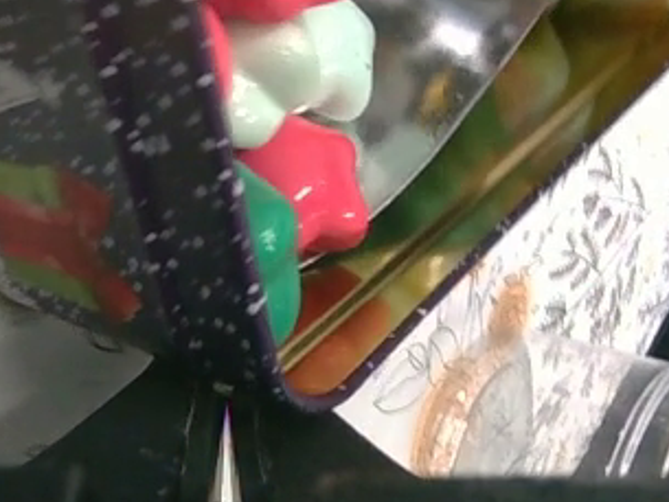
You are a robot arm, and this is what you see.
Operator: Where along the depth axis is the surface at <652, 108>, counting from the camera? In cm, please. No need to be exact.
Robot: 35 centimeters
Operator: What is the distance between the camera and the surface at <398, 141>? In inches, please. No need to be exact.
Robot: 6 inches
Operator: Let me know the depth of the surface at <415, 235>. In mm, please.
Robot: 149 millimeters
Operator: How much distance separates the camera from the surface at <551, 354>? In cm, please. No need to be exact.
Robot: 29 centimeters
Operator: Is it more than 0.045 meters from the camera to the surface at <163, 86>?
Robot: yes
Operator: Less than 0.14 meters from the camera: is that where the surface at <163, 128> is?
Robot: yes
